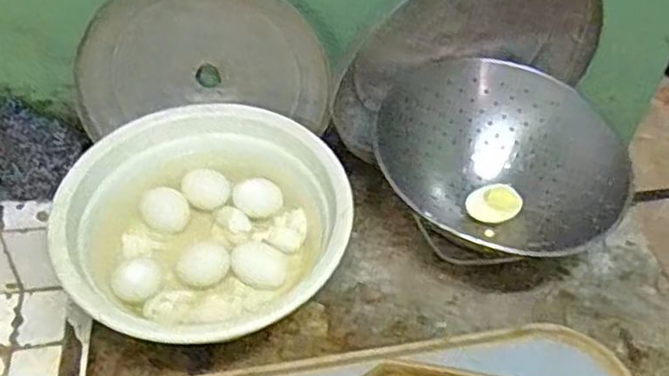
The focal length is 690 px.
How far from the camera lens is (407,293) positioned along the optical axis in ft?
2.13

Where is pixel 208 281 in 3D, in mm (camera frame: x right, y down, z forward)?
(-114, 84, 620)

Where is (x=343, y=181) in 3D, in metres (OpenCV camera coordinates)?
(0.008, -0.006, 0.604)

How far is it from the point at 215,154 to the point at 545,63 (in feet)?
1.13

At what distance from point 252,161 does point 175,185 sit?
79 millimetres

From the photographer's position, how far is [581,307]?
64.3cm

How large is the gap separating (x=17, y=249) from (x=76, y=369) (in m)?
0.19

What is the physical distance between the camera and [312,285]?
0.55 m

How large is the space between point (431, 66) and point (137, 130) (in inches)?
11.58

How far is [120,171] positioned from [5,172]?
0.455 ft

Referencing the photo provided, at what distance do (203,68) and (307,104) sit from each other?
0.11 metres

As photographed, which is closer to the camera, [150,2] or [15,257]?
[150,2]

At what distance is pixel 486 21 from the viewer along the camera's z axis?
26.21 inches

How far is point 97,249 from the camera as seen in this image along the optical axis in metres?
0.60

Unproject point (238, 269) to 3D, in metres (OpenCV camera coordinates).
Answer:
(-0.087, 0.074, 0.626)

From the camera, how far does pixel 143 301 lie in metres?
0.60

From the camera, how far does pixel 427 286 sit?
652mm

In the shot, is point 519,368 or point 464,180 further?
point 464,180

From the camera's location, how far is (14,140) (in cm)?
67.9

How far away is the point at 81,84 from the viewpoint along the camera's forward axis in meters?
0.64

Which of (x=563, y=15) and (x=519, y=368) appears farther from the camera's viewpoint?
(x=563, y=15)
